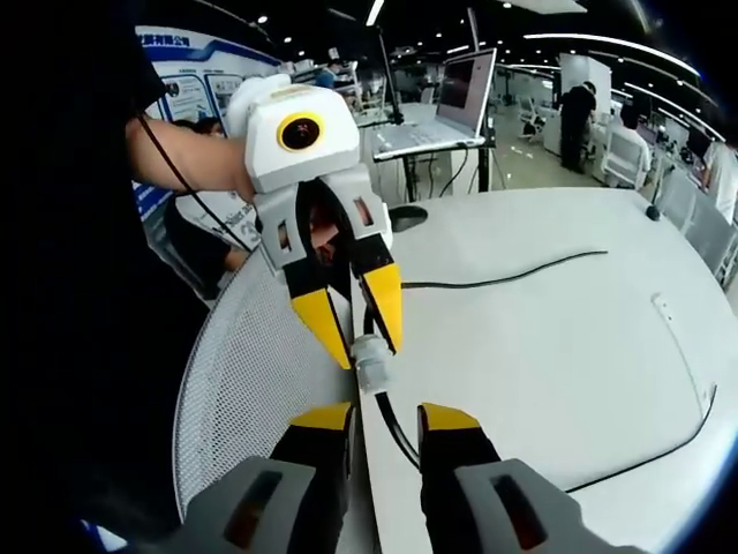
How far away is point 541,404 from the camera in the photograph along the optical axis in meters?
0.219

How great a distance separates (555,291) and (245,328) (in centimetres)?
44.3

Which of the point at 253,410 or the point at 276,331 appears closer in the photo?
the point at 253,410

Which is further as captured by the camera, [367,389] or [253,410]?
[253,410]

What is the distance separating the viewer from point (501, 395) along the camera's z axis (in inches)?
9.57

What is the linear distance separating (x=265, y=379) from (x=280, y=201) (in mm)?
185

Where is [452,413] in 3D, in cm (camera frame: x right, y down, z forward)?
(3.0, 5.1, 8.6)

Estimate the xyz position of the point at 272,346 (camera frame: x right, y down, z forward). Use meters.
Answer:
(-0.118, 0.067, 0.250)

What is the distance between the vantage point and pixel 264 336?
0.247m

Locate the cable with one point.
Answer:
(396,427)

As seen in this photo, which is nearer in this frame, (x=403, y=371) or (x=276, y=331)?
(x=276, y=331)

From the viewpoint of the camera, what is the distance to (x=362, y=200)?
0.147 m

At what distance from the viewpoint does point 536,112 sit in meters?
2.638

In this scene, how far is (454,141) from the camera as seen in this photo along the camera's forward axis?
0.460m

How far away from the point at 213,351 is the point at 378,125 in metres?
1.341

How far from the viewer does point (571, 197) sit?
1.669 ft

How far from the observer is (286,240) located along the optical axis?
0.139 m

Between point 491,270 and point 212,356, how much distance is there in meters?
0.409
